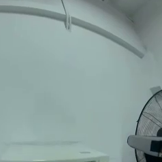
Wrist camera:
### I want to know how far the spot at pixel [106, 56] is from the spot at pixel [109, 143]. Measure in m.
0.789

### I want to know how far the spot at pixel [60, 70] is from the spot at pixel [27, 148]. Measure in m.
0.548

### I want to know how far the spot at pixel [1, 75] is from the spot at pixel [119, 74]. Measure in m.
1.037

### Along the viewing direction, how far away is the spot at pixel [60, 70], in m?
0.737

